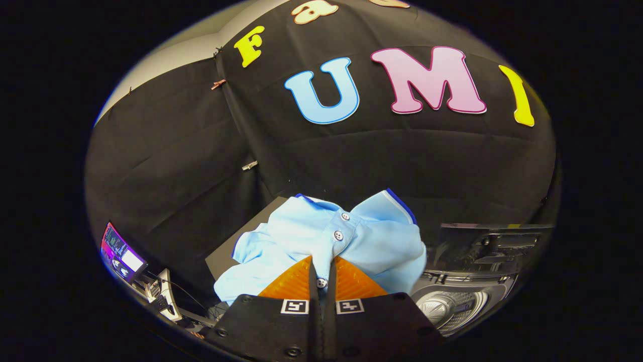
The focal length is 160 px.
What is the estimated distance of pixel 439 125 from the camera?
0.44m

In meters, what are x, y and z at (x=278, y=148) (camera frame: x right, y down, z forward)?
(-0.274, -0.265, 0.908)

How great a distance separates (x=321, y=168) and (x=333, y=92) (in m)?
0.45

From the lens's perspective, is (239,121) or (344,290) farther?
(239,121)

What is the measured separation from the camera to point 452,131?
0.42 metres

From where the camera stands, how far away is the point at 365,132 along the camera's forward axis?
618 millimetres

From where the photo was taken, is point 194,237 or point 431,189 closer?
point 431,189

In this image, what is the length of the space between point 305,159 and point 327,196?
0.29 metres

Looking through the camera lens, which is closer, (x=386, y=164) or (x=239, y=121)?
(x=386, y=164)

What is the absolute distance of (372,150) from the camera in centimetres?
65.7

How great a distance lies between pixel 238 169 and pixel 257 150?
184mm

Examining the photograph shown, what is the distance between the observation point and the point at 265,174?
1016 millimetres

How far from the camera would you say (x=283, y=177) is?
3.436 feet

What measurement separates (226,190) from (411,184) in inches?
39.64

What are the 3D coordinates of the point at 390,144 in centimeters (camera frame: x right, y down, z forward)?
(26.0, -19.9, 59.9)

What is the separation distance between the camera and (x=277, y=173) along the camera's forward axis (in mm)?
1029

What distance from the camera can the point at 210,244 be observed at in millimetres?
805

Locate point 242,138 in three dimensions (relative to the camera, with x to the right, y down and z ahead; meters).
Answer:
(-0.521, -0.358, 0.909)

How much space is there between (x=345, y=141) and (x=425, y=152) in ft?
1.13

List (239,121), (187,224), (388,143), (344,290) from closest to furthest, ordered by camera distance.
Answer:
1. (344,290)
2. (388,143)
3. (187,224)
4. (239,121)

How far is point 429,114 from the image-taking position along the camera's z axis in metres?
0.44

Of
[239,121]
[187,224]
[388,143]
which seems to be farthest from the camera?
[239,121]

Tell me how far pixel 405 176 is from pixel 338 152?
0.33 m
